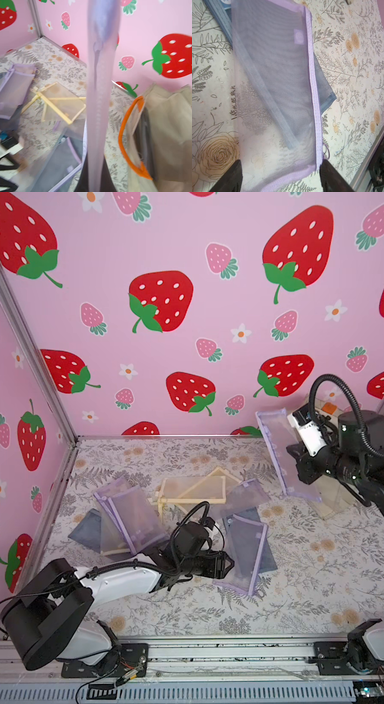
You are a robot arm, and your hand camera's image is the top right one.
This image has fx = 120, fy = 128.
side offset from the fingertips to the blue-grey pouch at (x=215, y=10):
7.0 cm left
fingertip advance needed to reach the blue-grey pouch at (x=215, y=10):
8.7 cm
